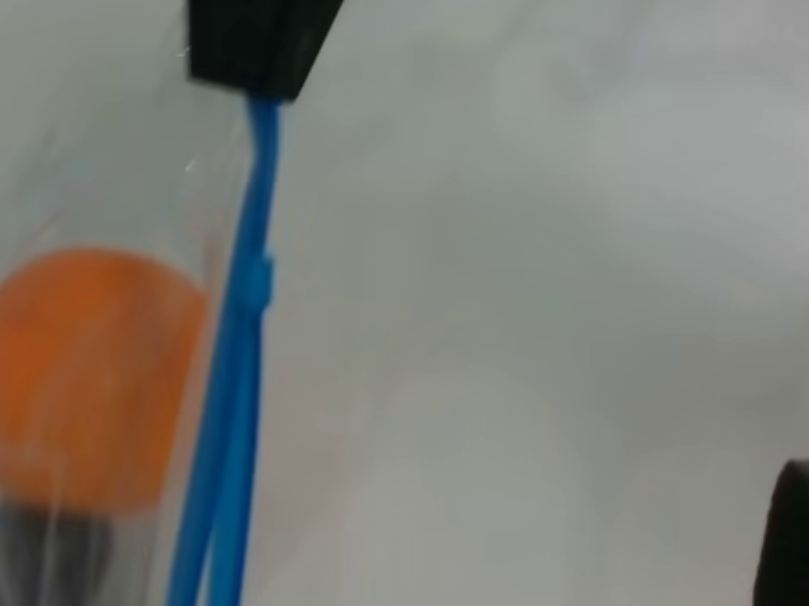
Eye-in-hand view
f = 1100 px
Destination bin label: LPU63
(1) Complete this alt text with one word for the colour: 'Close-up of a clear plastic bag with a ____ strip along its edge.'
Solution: Blue
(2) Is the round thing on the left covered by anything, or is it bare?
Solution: It is covered by clear plastic.
(3) Would you need to slide right to line up with the zip strip at (232, 435)? Yes or no?
Solution: no
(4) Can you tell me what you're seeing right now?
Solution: A blurry close-up shows a clear plastic bag with a blue strip, a round orange shape and something dark behind the plastic, against a pale grey surface, with black gripper parts at the edges.
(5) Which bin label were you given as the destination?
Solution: Bin LPU63
